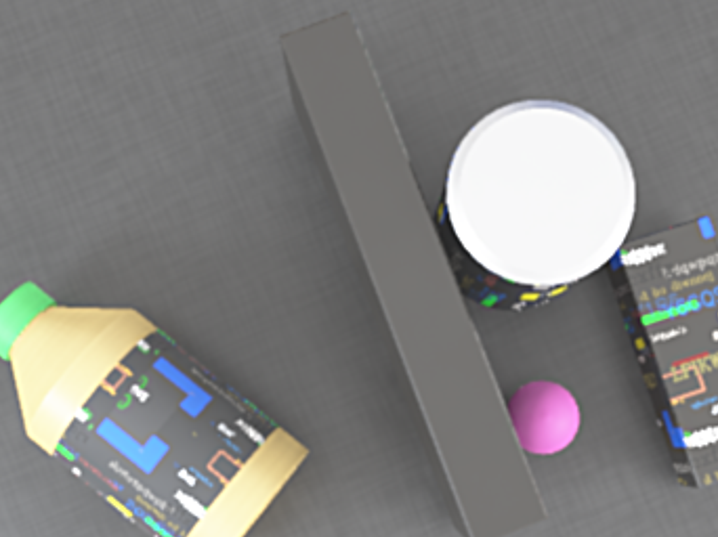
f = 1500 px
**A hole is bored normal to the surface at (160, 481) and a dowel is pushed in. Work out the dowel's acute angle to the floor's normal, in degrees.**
20 deg

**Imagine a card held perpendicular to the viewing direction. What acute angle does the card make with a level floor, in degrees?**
6 deg

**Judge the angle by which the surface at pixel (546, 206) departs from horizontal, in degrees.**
0 deg

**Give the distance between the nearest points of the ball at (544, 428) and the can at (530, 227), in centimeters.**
3.1 cm

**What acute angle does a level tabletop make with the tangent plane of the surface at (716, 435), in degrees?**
0 deg

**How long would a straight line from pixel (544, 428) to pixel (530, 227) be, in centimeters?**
11.7 cm

